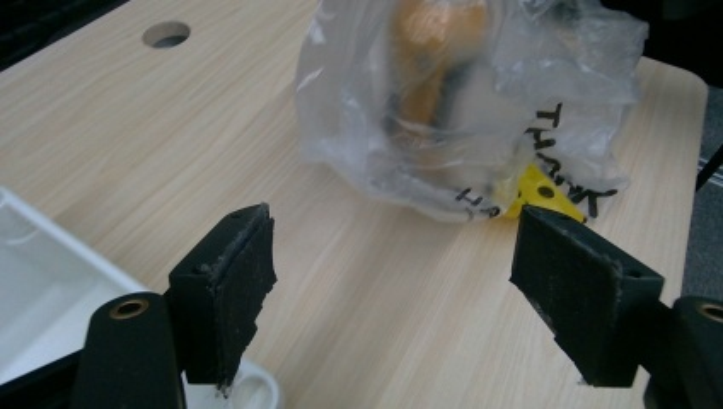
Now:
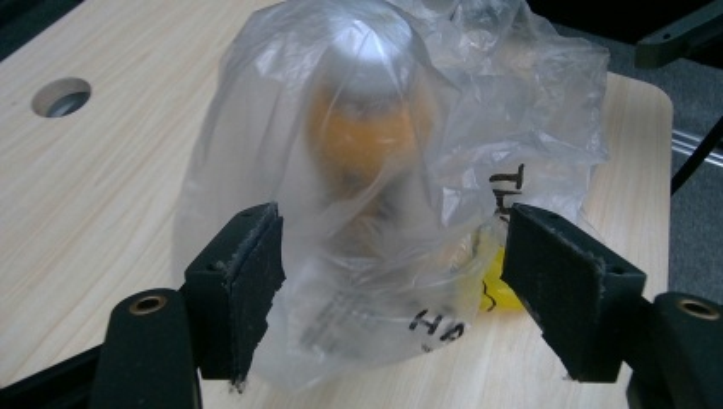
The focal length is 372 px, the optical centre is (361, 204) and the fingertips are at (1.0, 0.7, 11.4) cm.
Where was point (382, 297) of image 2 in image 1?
[435, 171]
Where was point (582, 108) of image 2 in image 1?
[619, 58]
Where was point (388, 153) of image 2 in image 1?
[452, 35]
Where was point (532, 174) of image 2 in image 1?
[569, 115]
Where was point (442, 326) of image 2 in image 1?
[483, 202]
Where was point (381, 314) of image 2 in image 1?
[432, 183]
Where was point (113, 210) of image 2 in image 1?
[202, 118]
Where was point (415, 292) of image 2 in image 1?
[461, 173]
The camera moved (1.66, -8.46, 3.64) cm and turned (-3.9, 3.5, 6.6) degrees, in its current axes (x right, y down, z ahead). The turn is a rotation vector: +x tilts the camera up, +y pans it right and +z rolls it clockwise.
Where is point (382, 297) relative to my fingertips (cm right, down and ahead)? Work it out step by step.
Same point in image 1: (435, 171)
Lens distortion: small
Corrected for the turn = (435, 171) rotated by (3.9, -3.5, -6.6) degrees = (407, 139)
Parallax in y = 139 - 297 = -158 px
Pixels from centre = 139 - 204 = -65 px
Depth = (focal length × move down - pixels from centre × move ahead) / parallax = (372 × (-8.46) - (-65) × 3.64) / (-158) = (-3147.12 - (-236.6)) / (-158) = -2910.52 / (-158) = 18.4 cm
Right of the camera = (x - centre x) × depth / focal length = (382 - 361) × 18.4 / 372 = 1.0 cm
Down from the camera = (y - centre y) × depth / focal length = (297 - 204) × 18.4 / 372 = 4.6 cm
Offset = (right, down, depth) - fingertips = (1.0, 4.6, 18.4) - (1.0, 0.7, 11.4) = (0.0, 3.9, 7.0) cm
Would the fingertips close on that exact spot? no
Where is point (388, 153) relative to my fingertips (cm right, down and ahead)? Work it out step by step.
Same point in image 1: (452, 35)
Lens distortion: small
Corrected for the turn = (452, 35) rotated by (3.9, -3.5, -6.6) degrees = (409, -3)
Parallax in y = -3 - 153 = -156 px
Pixels from centre = -3 - 204 = -207 px
Depth = (focal length × move down - pixels from centre × move ahead) / parallax = (372 × (-8.46) - (-207) × 3.64) / (-156) = (-3147.12 - (-753.48)) / (-156) = -2393.64 / (-156) = 15.3 cm
Right of the camera = (x - centre x) × depth / focal length = (388 - 361) × 15.3 / 372 = 1.1 cm
Down from the camera = (y - centre y) × depth / focal length = (153 - 204) × 15.3 / 372 = -2.1 cm
Offset = (right, down, depth) - fingertips = (1.1, -2.1, 15.3) - (1.0, 0.7, 11.4) = (0.1, -2.8, 3.9) cm
Would the fingertips close on that exact spot? no
